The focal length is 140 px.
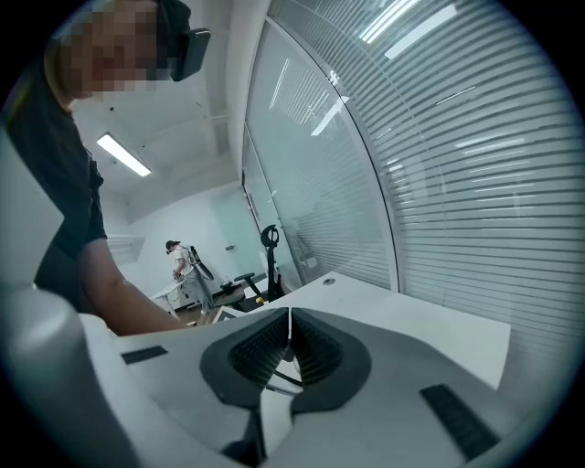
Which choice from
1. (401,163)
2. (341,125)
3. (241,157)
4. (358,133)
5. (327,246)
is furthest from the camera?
(241,157)

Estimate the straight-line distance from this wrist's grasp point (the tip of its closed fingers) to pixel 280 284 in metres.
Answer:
1.078

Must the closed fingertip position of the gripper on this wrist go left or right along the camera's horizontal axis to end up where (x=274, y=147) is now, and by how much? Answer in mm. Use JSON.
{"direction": "left", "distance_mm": 131}

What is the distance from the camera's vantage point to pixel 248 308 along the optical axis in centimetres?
118.4

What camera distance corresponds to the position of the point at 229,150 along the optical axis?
282.3 centimetres

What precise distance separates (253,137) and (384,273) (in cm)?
153.3

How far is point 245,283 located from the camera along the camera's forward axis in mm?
2771

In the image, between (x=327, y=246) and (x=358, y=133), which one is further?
(x=327, y=246)

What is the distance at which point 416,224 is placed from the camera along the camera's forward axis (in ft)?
1.025

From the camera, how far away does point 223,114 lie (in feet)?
5.439

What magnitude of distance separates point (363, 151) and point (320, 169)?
0.246 meters

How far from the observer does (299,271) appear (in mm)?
1361

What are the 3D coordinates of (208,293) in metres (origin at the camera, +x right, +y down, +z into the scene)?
(-1.551, 1.046, 2.192)

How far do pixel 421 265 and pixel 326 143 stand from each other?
0.545m

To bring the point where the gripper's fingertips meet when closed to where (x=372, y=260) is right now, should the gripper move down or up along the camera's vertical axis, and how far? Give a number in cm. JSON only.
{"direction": "down", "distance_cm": 4.2}

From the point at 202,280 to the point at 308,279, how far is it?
2025 mm

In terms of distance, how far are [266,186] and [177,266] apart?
200.2 centimetres

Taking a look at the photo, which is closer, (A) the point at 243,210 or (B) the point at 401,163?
(B) the point at 401,163

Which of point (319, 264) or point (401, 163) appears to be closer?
point (401, 163)

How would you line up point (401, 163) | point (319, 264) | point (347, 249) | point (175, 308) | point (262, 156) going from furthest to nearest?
1. point (175, 308)
2. point (262, 156)
3. point (319, 264)
4. point (347, 249)
5. point (401, 163)

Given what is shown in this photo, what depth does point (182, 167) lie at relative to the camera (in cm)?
241.4

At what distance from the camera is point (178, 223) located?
2382 millimetres

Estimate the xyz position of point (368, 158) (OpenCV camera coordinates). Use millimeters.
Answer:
(222, -231, 352)

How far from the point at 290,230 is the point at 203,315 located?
234.3 cm

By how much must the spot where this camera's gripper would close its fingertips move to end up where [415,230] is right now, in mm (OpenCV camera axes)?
(351, -69, 214)

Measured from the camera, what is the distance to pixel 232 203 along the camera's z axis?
2.810m

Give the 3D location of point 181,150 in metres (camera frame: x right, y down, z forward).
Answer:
(-2.251, -1.722, 2.053)
